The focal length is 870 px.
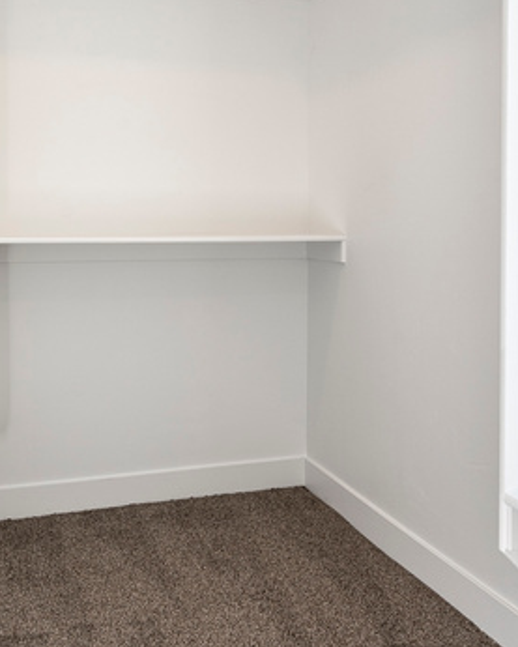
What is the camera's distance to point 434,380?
253 cm

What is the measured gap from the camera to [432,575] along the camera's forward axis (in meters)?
2.56

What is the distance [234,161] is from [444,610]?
178 centimetres

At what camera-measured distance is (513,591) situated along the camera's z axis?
7.18 ft

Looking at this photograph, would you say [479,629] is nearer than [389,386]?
Yes

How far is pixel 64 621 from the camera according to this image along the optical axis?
7.99 ft

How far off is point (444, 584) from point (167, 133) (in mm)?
1858

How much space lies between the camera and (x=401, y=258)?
2695mm

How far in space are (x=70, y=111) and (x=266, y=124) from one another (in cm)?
76

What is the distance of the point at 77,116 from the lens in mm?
3153

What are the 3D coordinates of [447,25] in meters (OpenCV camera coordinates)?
(0.53, -0.84, 2.35)

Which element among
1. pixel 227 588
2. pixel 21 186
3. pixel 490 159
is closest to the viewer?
pixel 490 159

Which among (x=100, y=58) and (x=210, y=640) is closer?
(x=210, y=640)

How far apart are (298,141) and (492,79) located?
1.33m

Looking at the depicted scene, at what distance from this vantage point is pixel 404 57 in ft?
8.54

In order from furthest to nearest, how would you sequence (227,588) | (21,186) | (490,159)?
(21,186) > (227,588) > (490,159)

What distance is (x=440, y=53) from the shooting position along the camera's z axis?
7.86 ft

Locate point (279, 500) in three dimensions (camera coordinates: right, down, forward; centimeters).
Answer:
(8, 67, 340)

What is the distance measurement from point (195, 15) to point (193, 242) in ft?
2.92

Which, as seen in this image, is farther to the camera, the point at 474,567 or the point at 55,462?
the point at 55,462

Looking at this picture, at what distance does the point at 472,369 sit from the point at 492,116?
669 millimetres

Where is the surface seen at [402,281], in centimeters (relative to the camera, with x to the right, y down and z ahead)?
(45, -14, 269)

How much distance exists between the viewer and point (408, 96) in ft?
8.50
